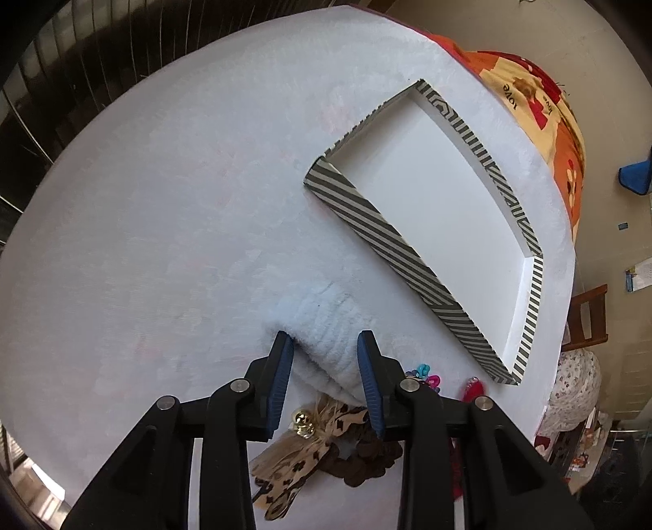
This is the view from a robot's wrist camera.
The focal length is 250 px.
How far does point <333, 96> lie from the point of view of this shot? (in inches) 7.8 in
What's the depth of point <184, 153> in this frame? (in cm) 13.9 cm
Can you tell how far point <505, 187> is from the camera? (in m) 0.268 m
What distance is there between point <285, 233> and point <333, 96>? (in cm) 15.3 cm
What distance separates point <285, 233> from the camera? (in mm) 163 mm
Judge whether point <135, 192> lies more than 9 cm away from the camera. yes
